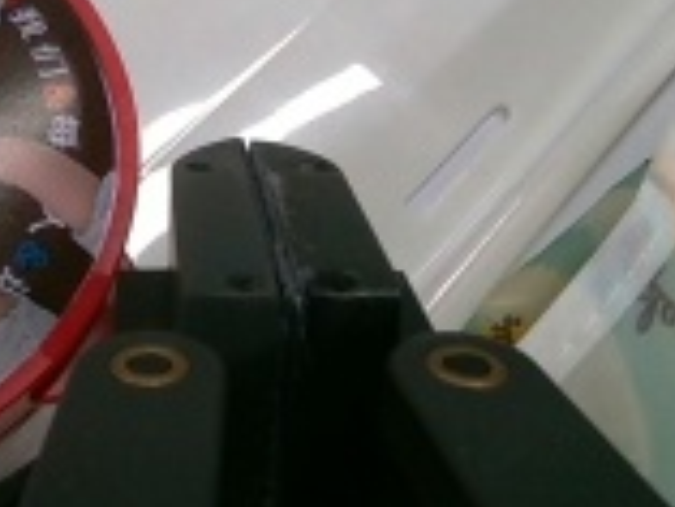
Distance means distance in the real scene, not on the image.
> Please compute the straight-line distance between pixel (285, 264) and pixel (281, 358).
0.011 m
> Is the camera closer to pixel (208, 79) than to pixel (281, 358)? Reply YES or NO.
NO
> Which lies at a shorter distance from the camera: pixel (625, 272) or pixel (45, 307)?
Pixel (45, 307)
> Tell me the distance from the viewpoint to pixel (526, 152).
0.204 m
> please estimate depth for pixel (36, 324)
0.088 m
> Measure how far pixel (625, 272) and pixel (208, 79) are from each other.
0.093 m
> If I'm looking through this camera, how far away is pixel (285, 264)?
0.093 m
